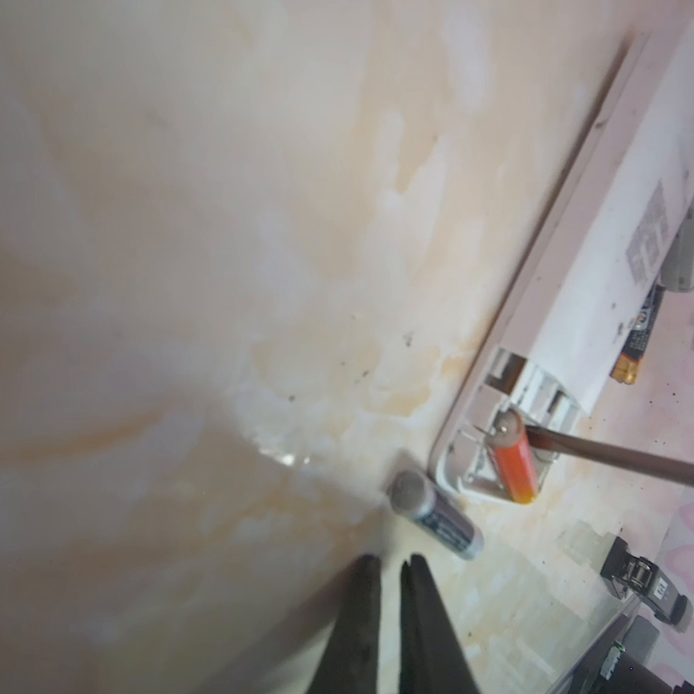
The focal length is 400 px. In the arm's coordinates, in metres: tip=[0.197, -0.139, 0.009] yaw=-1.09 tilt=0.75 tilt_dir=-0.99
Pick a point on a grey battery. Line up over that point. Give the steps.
Grey battery: pixel (436, 517)
Going straight down, the gripper lands at: (372, 567)
Offset right in the image ≈ 0.013 m
Offset up in the image ≈ 0.012 m
Image right, in the arm's axes = (cos(yaw), sin(yaw)) = (cos(-1.09), sin(-1.09)) = (0.462, -0.887)
Image up, in the arm's axes = (-sin(yaw), cos(yaw)) = (0.887, 0.462)
Move = offset right × image right + offset up × image up = 0.013 × (0.462, -0.887) + 0.012 × (0.887, 0.462) = (0.017, -0.006) m
Target = tip + move = (0.197, -0.139) + (0.017, -0.006) = (0.214, -0.145) m
Distance to move = √(0.017² + (-0.006)²) = 0.018 m
Already lined up (within 0.02 m)? 0.018 < 0.02, so yes
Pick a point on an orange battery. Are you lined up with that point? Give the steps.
Orange battery: pixel (514, 463)
Going straight down, the gripper lands at: (372, 567)
Offset right in the image ≈ 0.032 m
Offset up in the image ≈ 0.020 m
Image right, in the arm's axes = (cos(yaw), sin(yaw)) = (cos(-1.09), sin(-1.09)) = (0.462, -0.887)
Image up, in the arm's axes = (-sin(yaw), cos(yaw)) = (0.887, 0.462)
Move = offset right × image right + offset up × image up = 0.032 × (0.462, -0.887) + 0.020 × (0.887, 0.462) = (0.033, -0.019) m
Target = tip + move = (0.197, -0.139) + (0.033, -0.019) = (0.230, -0.158) m
Distance to move = √(0.033² + (-0.019)²) = 0.038 m
Lined up (within 0.02 m)? 0.038 ≥ 0.02, so no
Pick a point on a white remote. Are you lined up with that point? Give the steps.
White remote: pixel (595, 282)
Going straight down, the gripper lands at: (372, 567)
Offset right in the image ≈ 0.059 m
Offset up in the image ≈ 0.059 m
Image right, in the arm's axes = (cos(yaw), sin(yaw)) = (cos(-1.09), sin(-1.09)) = (0.462, -0.887)
Image up, in the arm's axes = (-sin(yaw), cos(yaw)) = (0.887, 0.462)
Move = offset right × image right + offset up × image up = 0.059 × (0.462, -0.887) + 0.059 × (0.887, 0.462) = (0.080, -0.025) m
Target = tip + move = (0.197, -0.139) + (0.080, -0.025) = (0.277, -0.164) m
Distance to move = √(0.080² + (-0.025)²) = 0.084 m
Lined up (within 0.02 m)? 0.084 ≥ 0.02, so no
